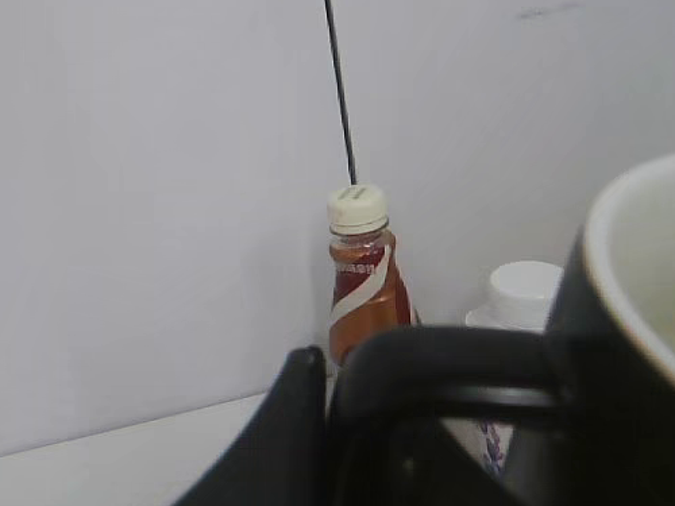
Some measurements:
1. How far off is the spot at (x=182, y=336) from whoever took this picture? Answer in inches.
Its depth is about 17.9in.
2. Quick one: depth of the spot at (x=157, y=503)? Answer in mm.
Close to 392mm.
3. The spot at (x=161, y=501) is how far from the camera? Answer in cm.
It's about 39.4cm away.
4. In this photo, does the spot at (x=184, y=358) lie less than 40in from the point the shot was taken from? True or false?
True
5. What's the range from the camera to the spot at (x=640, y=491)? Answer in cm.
Somewhere near 8.2cm.
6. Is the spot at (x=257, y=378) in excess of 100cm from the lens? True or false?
False
